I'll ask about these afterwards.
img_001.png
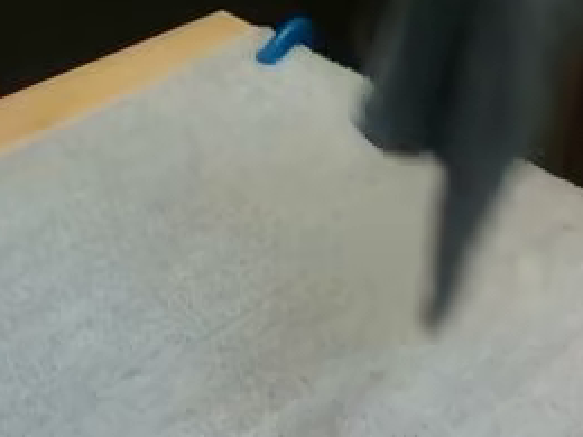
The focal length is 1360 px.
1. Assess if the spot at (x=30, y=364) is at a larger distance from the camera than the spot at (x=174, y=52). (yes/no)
no
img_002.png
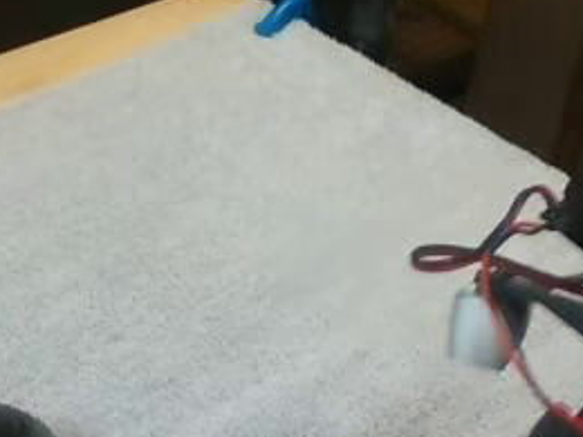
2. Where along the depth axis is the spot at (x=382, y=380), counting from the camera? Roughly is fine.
0.55 metres
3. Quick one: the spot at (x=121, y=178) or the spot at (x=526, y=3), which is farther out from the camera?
the spot at (x=526, y=3)
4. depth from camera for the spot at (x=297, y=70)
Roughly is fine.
0.71 metres
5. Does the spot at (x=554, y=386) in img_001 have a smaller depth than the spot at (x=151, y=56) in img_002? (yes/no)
yes
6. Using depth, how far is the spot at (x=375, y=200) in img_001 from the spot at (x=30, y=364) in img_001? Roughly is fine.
0.18 metres
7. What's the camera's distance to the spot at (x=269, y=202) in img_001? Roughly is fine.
0.63 metres
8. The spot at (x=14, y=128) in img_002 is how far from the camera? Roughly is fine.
0.65 metres
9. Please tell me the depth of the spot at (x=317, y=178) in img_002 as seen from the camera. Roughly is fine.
0.64 metres
